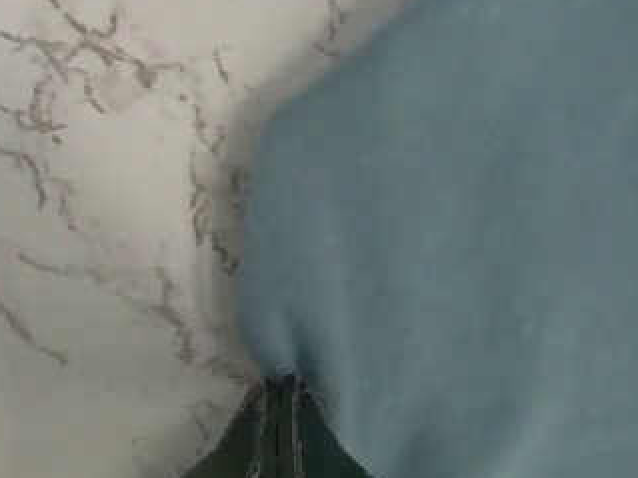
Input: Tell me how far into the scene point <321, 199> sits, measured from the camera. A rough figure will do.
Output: 148 millimeters
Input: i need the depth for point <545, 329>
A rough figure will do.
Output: 169 millimeters
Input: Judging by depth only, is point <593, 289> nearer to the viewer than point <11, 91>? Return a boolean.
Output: false
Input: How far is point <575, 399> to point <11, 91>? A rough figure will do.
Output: 132 millimeters
